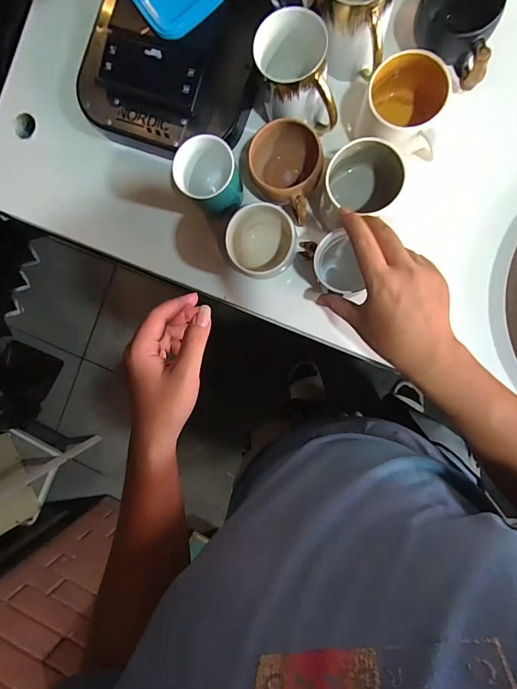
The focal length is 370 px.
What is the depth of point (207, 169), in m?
0.391
